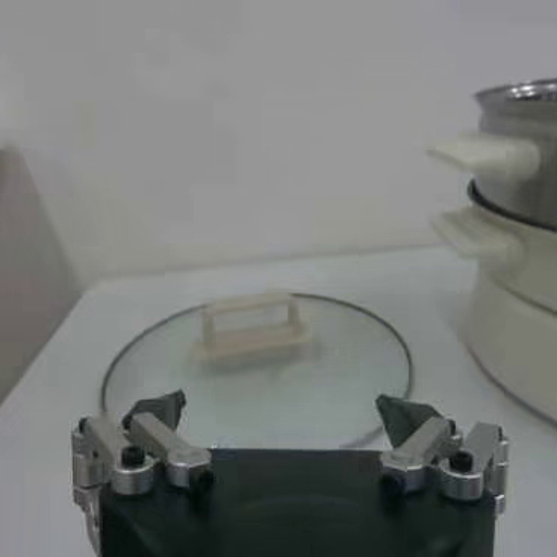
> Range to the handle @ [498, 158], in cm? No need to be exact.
30
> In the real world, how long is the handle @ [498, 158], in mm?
71
